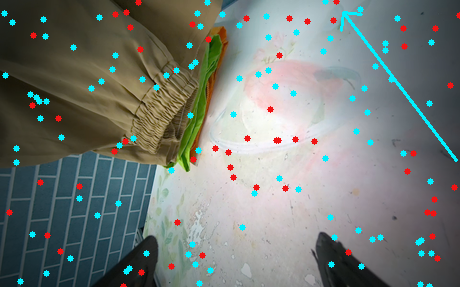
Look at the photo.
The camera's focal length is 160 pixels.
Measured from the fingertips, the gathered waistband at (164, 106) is 17 cm away.
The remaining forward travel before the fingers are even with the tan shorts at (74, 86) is 14 cm.
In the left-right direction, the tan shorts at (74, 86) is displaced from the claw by 18 cm left.
